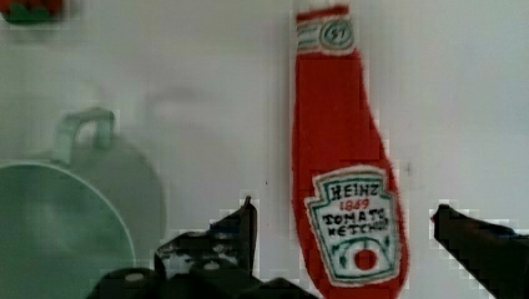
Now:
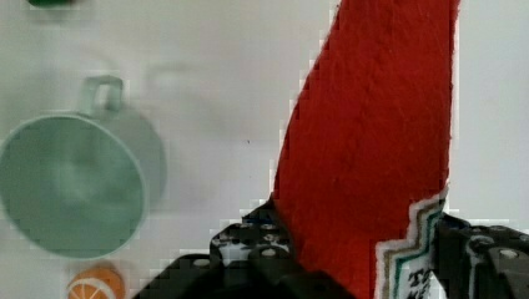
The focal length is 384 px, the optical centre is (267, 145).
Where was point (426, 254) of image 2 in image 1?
moved
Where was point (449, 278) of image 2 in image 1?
on the gripper
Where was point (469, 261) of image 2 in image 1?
on the gripper
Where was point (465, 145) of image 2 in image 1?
[494, 104]
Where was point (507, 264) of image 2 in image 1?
on the gripper
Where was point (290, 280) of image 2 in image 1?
on the gripper
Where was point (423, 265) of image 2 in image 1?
moved
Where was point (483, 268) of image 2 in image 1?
on the gripper
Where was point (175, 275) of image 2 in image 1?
on the gripper
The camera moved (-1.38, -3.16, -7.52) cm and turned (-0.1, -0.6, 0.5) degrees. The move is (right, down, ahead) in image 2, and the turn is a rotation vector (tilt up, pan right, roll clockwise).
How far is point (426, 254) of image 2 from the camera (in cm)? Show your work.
Match in image 1: it moved, so can't triangulate
Depth ≈ 13.0 cm
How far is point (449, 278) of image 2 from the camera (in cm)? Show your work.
Match in image 1: it moves with the camera, so can't triangulate
Depth ≈ 13.1 cm
